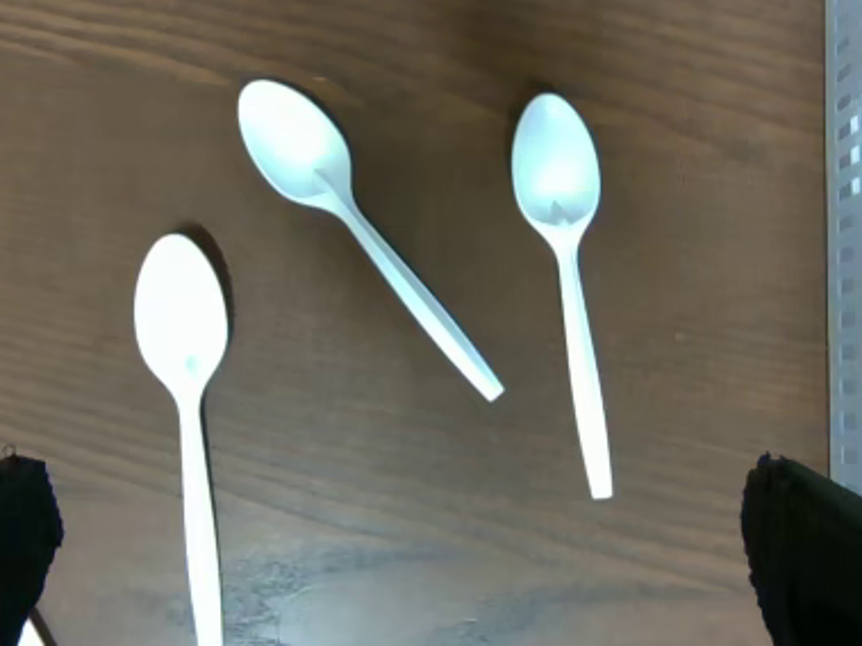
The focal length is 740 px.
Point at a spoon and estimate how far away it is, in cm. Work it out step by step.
Location: (296, 144)
Opposite edges: (246, 85), (496, 397)
Apparent span = √((496 - 246)² + (397 - 85)²) = 400 px
Actual span ≈ 17.1 cm
Depth = focal length · actual span / apparent span = 740 · 17.1 / 400 = 31.6 cm
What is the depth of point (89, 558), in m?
0.295
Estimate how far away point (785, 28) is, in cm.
34.4
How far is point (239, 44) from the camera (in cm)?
34.4
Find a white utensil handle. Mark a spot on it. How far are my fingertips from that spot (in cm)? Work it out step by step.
Where the fingertips would meet: pixel (382, 499), depth ≈ 9.5 cm
White utensil handle: pixel (574, 303), depth ≈ 31.4 cm
Ahead = object depth - fingertip depth = 31.4 - 9.5 = 21.9 cm
Right of the fingertips ≈ 7.9 cm
Down from the fingertips ≈ -0.6 cm
Total distance = √(ahead² + right² + down²) = √(21.9² + 7.9² + (-0.6)²) = 23.3 cm
